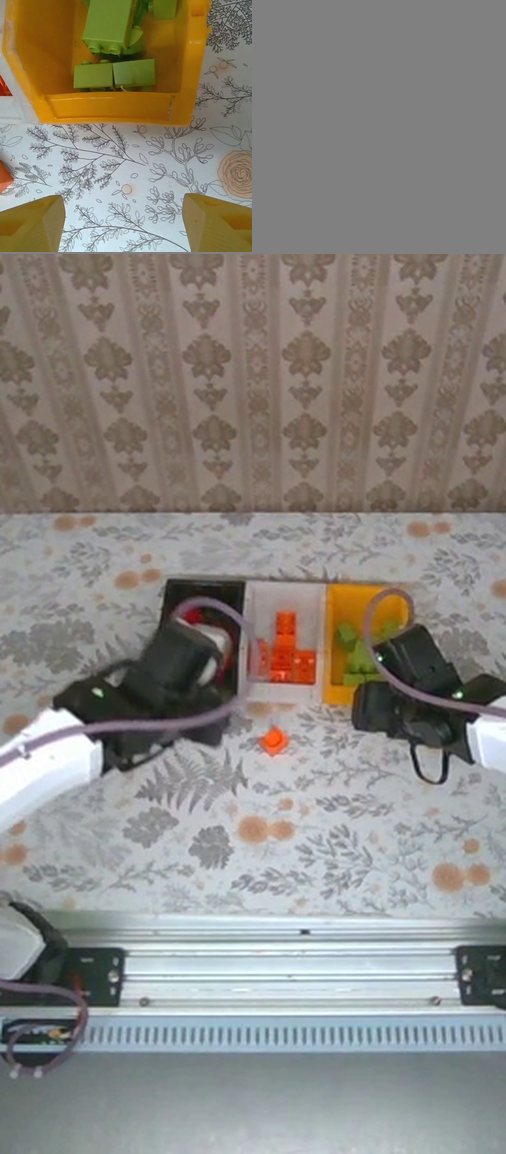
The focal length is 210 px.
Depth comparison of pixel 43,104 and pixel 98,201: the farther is pixel 98,201.
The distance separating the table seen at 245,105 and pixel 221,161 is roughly 51 millimetres.
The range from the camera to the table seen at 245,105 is 171 millimetres.
